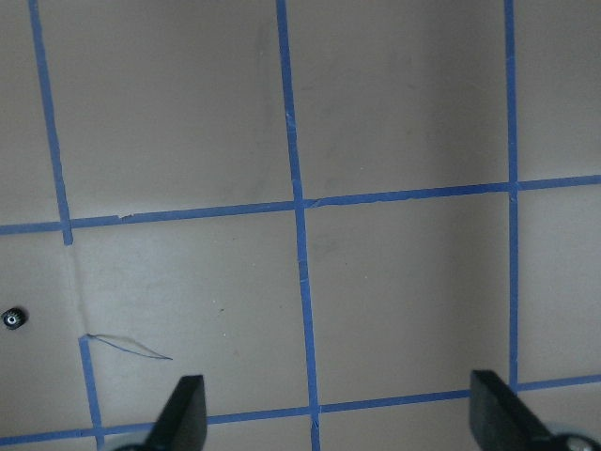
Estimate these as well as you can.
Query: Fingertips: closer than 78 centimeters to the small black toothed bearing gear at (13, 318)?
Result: yes
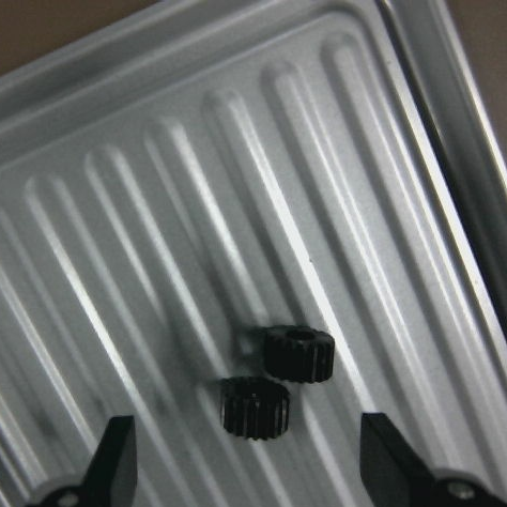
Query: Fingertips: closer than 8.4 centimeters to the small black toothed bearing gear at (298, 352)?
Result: yes
